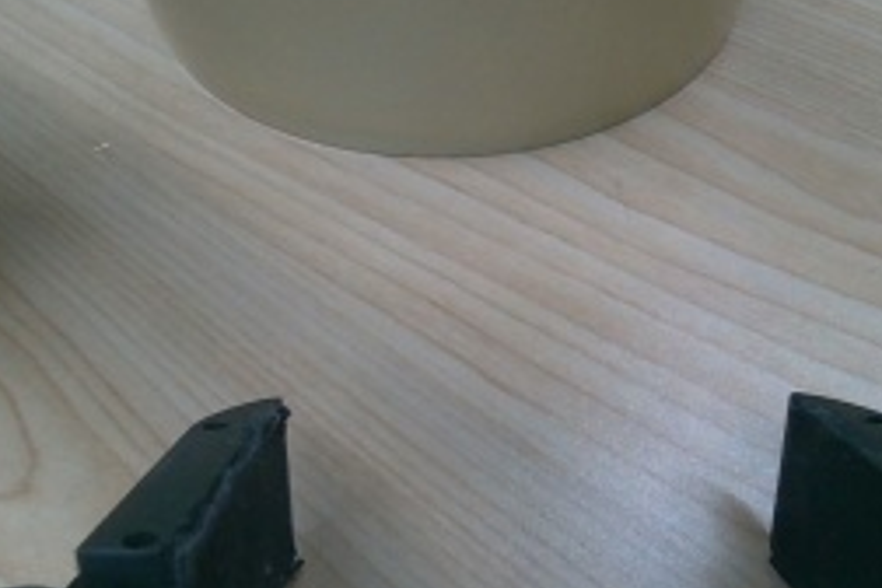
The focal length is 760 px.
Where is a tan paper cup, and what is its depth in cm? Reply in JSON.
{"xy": [421, 64], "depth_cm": 12.6}
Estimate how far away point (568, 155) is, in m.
0.143
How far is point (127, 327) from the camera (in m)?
0.124
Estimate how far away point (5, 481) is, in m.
0.111
